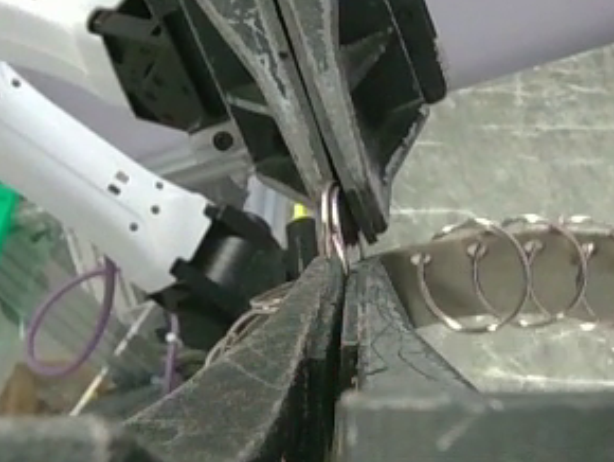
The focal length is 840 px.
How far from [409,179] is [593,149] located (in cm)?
16.4

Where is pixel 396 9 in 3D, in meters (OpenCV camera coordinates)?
(0.024, -0.059, 0.218)

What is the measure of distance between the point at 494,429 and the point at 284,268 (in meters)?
0.58

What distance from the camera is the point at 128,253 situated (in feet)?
1.82

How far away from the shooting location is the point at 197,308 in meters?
0.57

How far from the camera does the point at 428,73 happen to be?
230mm

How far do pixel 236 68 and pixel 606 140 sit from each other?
53.7 centimetres

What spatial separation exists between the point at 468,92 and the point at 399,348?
713 mm

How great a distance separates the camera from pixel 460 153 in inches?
28.92

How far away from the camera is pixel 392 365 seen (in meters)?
0.09

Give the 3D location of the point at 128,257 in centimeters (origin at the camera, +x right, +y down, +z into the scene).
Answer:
(-11.6, 1.6, 55.9)

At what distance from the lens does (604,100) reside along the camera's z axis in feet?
2.28

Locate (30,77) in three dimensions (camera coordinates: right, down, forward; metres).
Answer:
(-0.271, -0.153, 0.839)

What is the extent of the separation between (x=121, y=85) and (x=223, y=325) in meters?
0.23

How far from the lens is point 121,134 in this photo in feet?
3.00

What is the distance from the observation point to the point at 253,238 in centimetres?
58.3

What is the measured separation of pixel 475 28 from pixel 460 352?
32.9cm

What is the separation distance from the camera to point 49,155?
524mm
